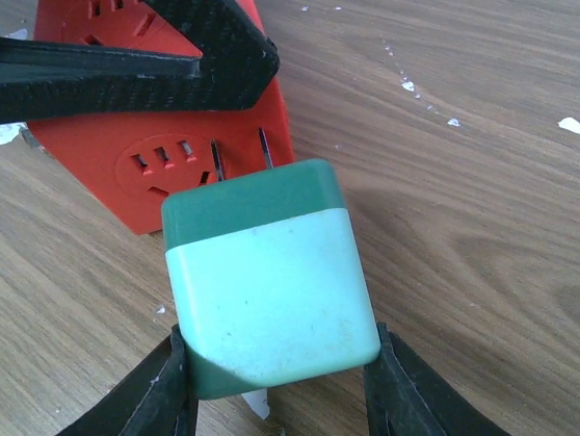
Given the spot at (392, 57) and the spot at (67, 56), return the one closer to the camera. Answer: the spot at (67, 56)
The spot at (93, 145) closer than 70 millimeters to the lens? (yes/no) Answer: no
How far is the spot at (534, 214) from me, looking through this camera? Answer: 128 millimeters
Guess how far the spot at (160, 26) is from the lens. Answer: 99 millimeters
